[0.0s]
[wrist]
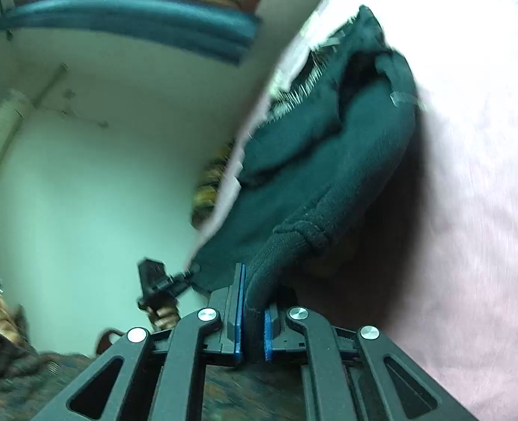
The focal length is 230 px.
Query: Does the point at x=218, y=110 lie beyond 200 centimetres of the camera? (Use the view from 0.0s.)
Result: No
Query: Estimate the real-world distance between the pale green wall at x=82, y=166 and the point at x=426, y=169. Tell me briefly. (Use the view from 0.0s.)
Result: Around 150.1 centimetres.
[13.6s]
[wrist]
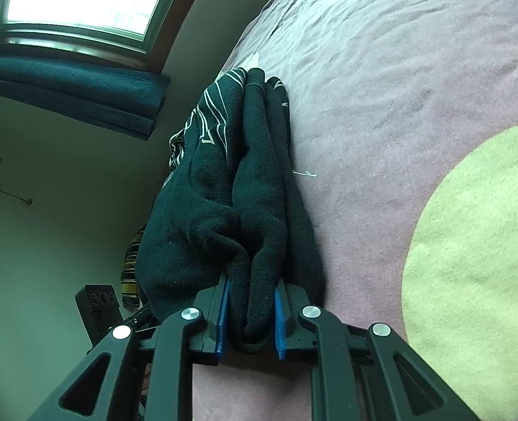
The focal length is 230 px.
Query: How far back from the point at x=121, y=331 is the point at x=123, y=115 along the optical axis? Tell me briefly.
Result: About 60.2 centimetres further away.
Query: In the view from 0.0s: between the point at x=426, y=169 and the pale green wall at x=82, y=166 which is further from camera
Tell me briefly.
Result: The pale green wall at x=82, y=166 is further.
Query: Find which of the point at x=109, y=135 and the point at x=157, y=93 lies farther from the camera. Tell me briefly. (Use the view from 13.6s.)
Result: the point at x=109, y=135
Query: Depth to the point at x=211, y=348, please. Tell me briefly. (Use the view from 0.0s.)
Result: Roughly 6.9 centimetres.
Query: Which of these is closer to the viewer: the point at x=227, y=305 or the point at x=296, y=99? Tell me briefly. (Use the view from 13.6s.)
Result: The point at x=227, y=305 sits closer.
